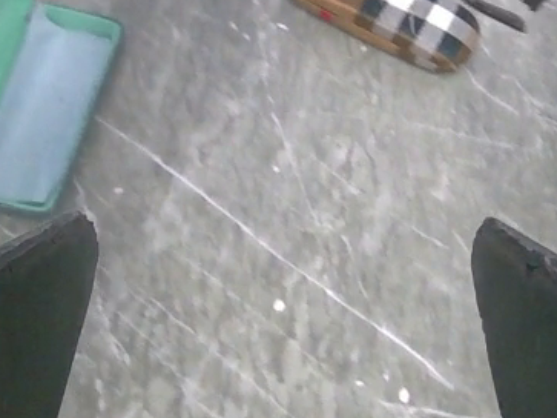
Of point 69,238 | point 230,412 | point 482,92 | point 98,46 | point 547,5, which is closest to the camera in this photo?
point 69,238

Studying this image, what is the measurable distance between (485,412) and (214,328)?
0.178 metres

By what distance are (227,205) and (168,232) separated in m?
0.044

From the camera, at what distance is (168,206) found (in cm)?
44.9

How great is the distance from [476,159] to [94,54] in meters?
0.295

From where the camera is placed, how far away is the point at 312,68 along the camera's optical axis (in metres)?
0.511

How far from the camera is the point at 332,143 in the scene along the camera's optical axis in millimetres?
485

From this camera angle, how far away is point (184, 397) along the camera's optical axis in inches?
15.80

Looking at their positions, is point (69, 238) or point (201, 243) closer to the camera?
point (69, 238)

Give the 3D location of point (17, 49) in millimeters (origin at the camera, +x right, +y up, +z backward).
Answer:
(-182, 111, -461)

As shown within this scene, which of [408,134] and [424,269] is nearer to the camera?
[424,269]

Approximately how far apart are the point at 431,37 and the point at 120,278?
28.8 centimetres

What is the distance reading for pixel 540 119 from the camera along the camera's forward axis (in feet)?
1.711

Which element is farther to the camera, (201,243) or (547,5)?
(547,5)

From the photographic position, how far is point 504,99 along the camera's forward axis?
0.524 m

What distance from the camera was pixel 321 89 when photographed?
504mm

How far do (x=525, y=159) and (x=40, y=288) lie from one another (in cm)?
45.0

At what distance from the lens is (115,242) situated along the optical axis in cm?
43.4

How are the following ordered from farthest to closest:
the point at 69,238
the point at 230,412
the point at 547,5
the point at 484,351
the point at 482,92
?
the point at 547,5
the point at 482,92
the point at 484,351
the point at 230,412
the point at 69,238

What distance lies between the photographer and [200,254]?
0.438 metres

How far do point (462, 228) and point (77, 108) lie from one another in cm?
28.3

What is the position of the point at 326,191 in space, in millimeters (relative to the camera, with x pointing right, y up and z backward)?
(34, 13, -469)

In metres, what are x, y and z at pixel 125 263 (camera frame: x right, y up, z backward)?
(-0.097, -0.034, -0.429)
